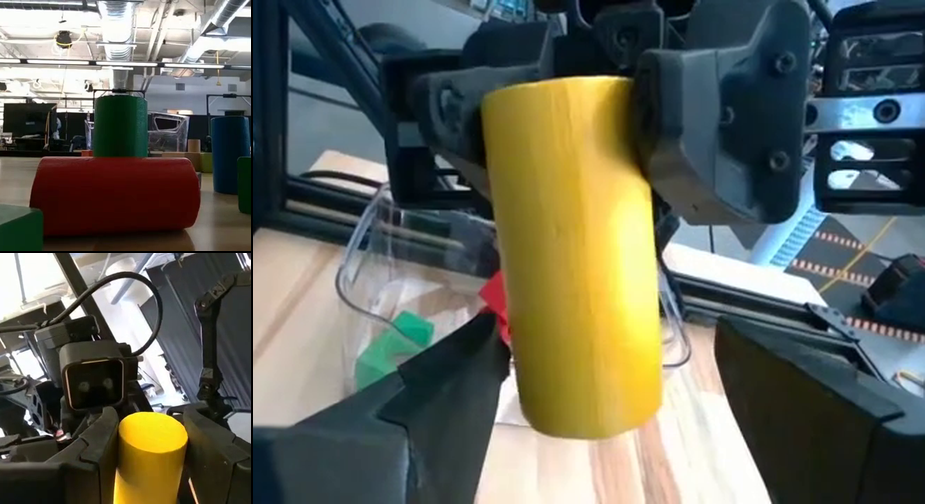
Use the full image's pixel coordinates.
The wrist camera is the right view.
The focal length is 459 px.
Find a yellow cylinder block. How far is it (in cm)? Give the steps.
Location: (578, 240)
Edge pixels: (553, 78), (606, 437)
Apparent size = √((606 - 553)² + (437 - 78)²) = 363 px
Physical size ≈ 6.3 cm
Distance from the camera = focal length × physical size / apparent size = 459 × 6.3 / 363 = 8.0 cm
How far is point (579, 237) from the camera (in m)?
0.08
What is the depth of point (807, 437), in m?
0.07
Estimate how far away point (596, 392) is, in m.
0.08
